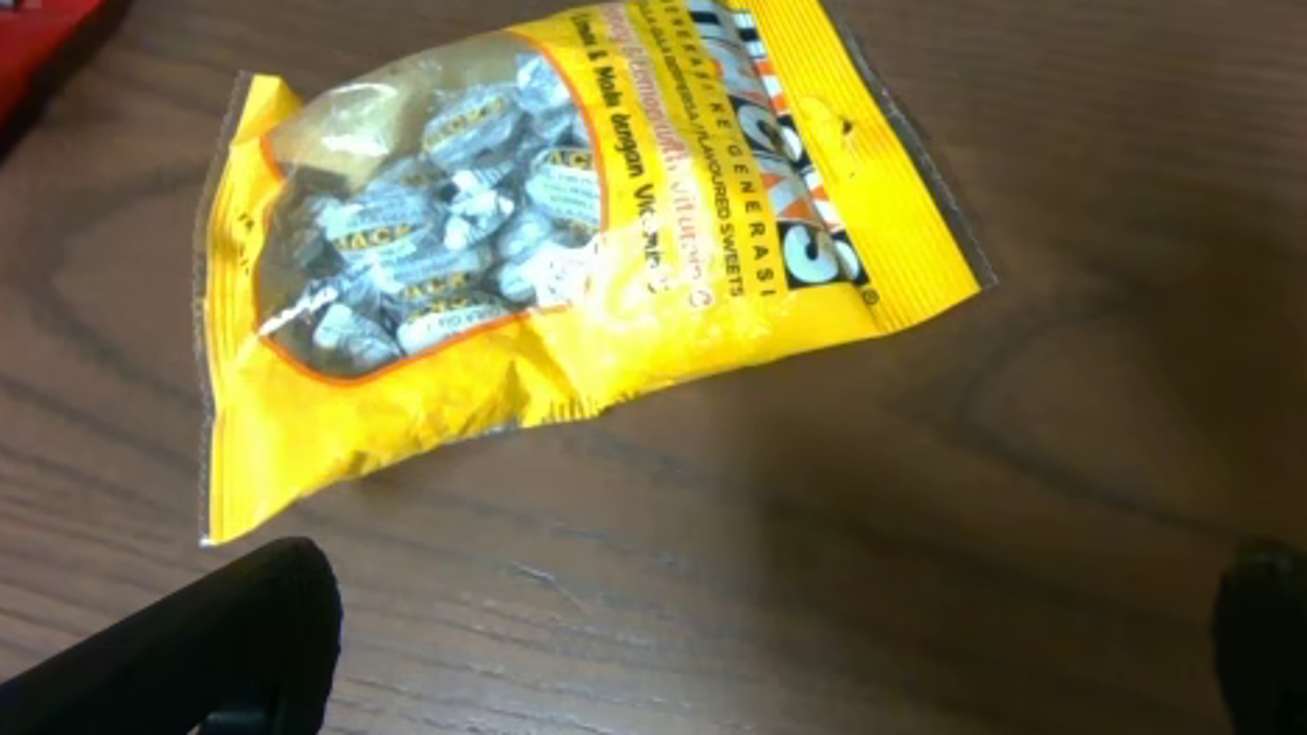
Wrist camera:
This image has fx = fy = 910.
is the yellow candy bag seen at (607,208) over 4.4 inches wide no
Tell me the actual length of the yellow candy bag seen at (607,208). 6.4 inches
